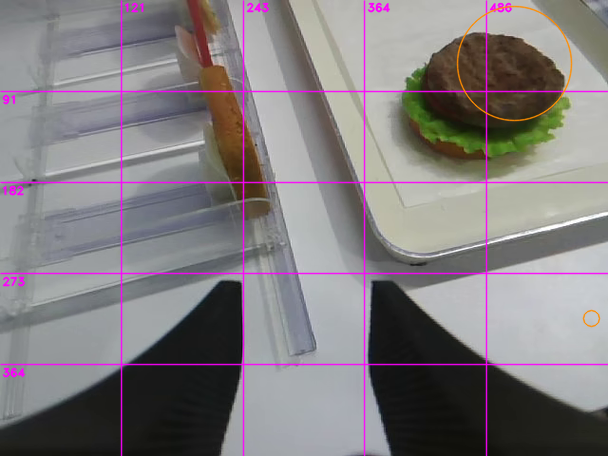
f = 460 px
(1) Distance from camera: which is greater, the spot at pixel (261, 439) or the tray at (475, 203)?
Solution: the tray at (475, 203)
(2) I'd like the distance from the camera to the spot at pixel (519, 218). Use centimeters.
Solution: about 32 centimetres
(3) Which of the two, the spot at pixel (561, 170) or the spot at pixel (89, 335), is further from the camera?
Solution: the spot at pixel (561, 170)
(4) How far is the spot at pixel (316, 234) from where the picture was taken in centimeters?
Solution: about 32 centimetres
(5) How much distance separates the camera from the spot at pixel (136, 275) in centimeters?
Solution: about 31 centimetres
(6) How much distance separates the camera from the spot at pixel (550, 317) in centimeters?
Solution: about 28 centimetres
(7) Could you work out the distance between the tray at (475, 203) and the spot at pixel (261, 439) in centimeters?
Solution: about 21 centimetres
